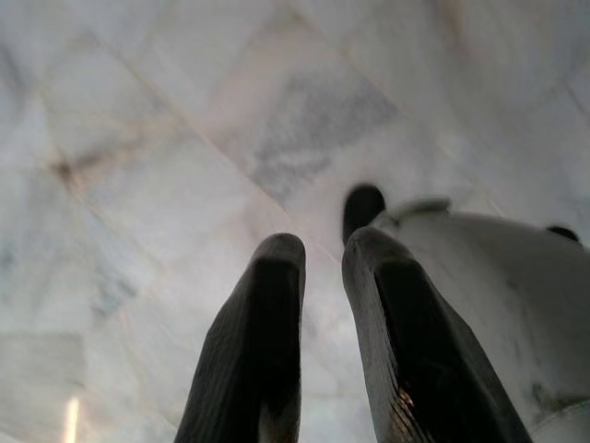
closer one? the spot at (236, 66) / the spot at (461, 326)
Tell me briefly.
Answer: It looks like the spot at (461, 326) is nearer.
